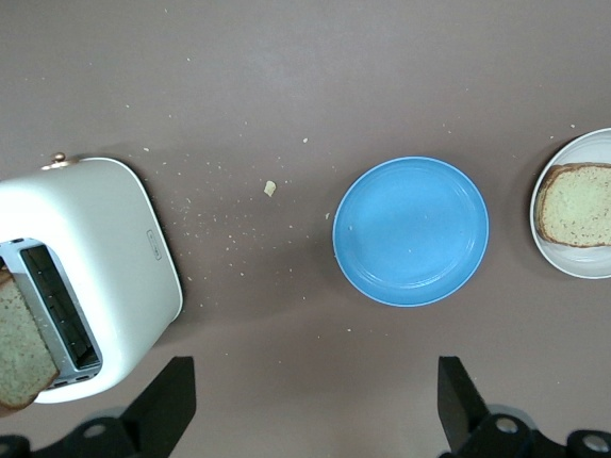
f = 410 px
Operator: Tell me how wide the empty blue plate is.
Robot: approximately 201 mm
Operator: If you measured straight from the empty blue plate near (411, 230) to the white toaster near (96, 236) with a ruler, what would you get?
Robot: approximately 357 mm
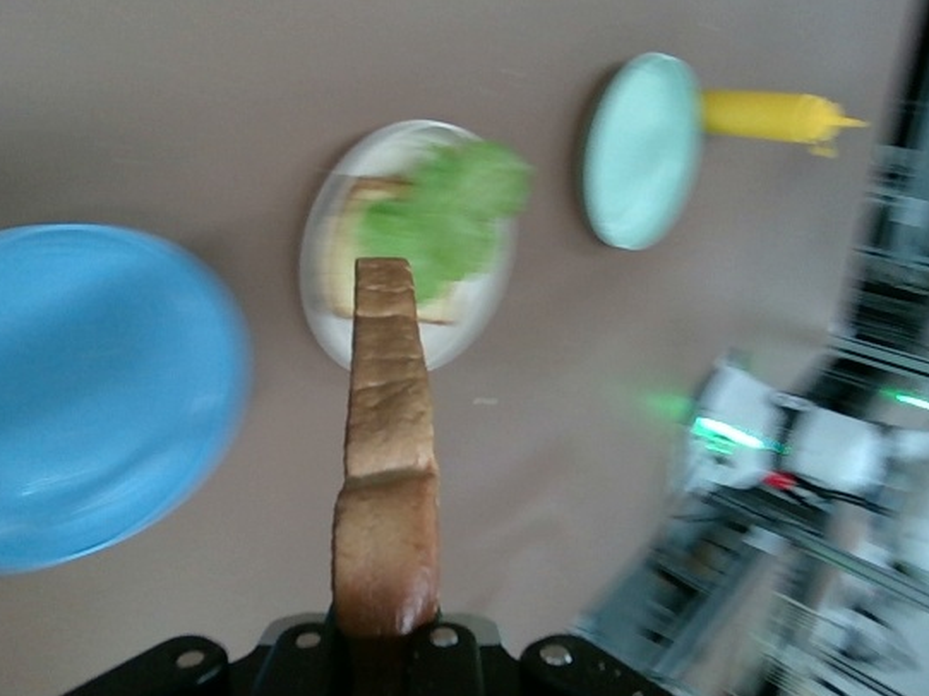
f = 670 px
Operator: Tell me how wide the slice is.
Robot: approximately 19 mm
